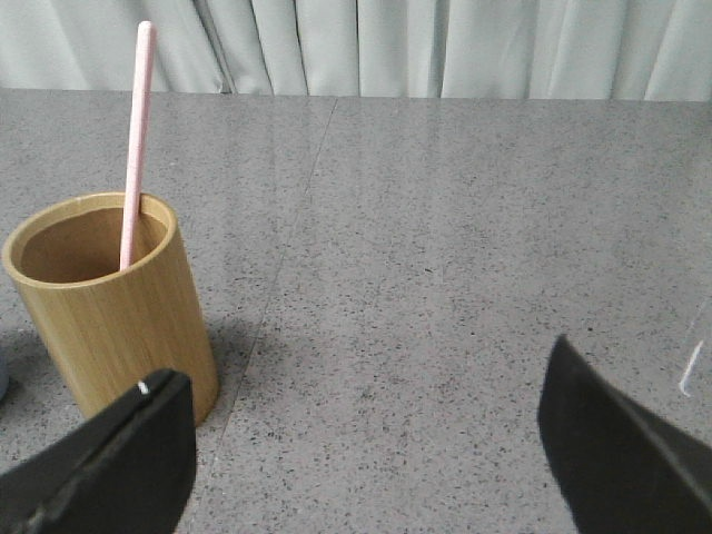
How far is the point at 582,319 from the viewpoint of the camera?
40.1cm

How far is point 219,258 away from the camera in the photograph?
1.539 feet

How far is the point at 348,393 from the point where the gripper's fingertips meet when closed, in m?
0.245

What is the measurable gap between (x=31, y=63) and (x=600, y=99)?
76.9 cm

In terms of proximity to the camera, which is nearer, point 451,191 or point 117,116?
point 451,191

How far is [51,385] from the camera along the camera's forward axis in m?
0.366

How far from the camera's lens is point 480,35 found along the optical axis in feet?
2.229

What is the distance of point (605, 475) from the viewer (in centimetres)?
9.0

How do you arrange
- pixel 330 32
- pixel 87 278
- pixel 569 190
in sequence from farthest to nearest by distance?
1. pixel 330 32
2. pixel 569 190
3. pixel 87 278

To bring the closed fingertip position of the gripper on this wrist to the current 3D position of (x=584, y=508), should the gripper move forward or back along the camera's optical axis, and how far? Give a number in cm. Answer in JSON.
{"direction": "back", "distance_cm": 1.8}

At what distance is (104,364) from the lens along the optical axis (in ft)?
0.908

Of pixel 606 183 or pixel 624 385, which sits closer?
pixel 624 385

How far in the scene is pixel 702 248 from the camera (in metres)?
0.464

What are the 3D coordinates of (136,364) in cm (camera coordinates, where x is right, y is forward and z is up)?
(-11.1, 28.3, -5.7)

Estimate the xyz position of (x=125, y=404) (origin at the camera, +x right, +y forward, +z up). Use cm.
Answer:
(-3.9, 9.6, -2.6)

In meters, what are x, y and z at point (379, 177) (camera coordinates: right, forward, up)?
(0.029, 0.570, 0.080)

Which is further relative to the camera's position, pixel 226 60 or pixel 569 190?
pixel 226 60

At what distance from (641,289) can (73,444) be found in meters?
0.433

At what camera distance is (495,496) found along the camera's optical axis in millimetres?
298

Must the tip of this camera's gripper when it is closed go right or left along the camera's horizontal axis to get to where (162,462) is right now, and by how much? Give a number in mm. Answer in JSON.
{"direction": "left", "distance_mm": 38}

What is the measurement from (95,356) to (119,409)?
20.1 centimetres

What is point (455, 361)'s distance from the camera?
0.374 metres

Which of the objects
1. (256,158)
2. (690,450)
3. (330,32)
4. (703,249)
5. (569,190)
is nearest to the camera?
(690,450)

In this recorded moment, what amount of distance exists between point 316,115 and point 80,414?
0.462m

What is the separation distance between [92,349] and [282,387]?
12.7cm

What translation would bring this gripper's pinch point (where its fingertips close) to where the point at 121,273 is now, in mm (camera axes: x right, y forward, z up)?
(-110, 138, 23)

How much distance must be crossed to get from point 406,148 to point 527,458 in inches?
15.24
